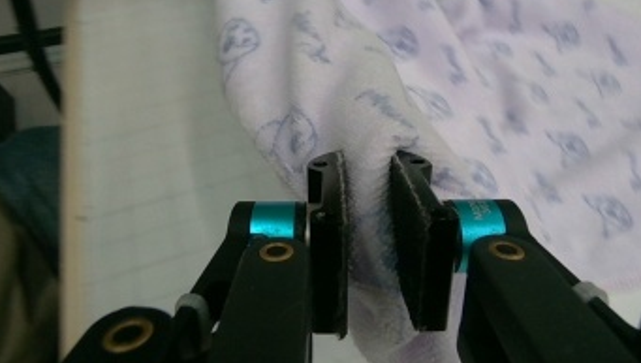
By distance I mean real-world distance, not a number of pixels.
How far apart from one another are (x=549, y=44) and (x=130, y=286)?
0.341 metres

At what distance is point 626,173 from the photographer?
0.248 meters

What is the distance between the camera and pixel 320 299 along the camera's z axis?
0.083 metres

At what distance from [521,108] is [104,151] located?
27.7 cm

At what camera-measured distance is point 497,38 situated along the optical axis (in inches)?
12.70

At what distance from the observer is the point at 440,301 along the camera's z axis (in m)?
0.082

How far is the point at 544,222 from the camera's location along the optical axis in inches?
8.99

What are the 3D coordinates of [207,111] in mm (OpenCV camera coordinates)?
(-76, -47, 276)

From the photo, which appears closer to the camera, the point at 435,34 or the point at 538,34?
the point at 435,34

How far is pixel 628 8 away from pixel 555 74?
13.4cm

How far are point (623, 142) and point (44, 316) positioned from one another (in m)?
0.408

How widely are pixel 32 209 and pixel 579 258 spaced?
0.393 metres

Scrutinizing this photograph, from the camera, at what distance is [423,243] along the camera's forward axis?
79 mm

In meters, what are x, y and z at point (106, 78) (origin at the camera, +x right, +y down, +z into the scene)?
(-0.156, -0.075, 0.295)

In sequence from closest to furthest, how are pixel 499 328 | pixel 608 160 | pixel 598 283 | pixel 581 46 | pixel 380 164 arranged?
1. pixel 499 328
2. pixel 380 164
3. pixel 598 283
4. pixel 608 160
5. pixel 581 46

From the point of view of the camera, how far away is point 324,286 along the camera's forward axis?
82 mm

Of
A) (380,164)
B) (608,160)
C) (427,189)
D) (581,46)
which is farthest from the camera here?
(581,46)

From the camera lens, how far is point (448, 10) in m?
0.310

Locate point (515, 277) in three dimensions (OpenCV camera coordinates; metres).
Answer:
(0.030, 0.015, 0.062)

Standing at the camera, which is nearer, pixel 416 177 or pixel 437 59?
pixel 416 177

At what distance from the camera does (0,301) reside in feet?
0.888

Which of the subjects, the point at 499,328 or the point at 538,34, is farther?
the point at 538,34

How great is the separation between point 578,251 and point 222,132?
21.9 cm
